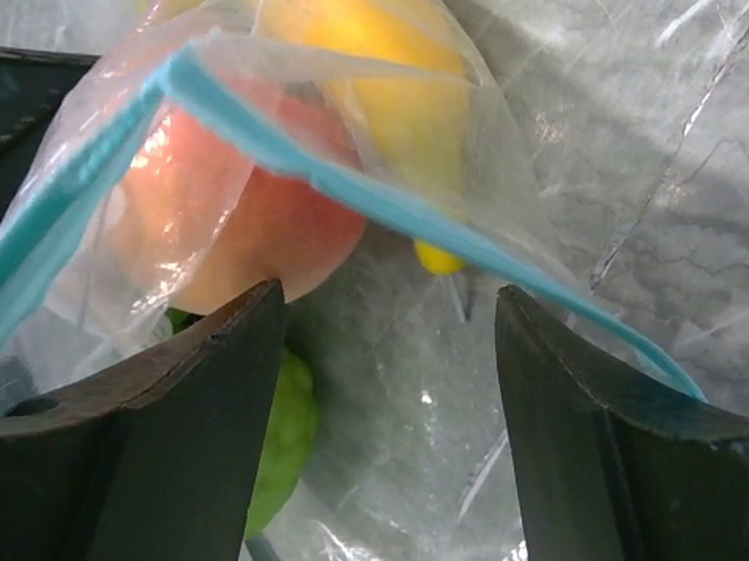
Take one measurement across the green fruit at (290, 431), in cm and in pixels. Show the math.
True span ≈ 5.4 cm
Edges: (271, 521), (305, 365)
Apparent span = √((305 - 271)² + (521 - 365)²) = 160 px
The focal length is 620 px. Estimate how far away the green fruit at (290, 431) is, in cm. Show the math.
Depth = focal length × true span / apparent span = 620 × 5.4 / 160 = 20.9 cm
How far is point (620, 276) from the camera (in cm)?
13.6
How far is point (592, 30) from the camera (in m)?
0.132
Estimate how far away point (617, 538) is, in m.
0.061
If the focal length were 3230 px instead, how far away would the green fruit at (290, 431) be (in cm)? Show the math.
Depth = focal length × true span / apparent span = 3230 × 5.4 / 160 = 109.0 cm
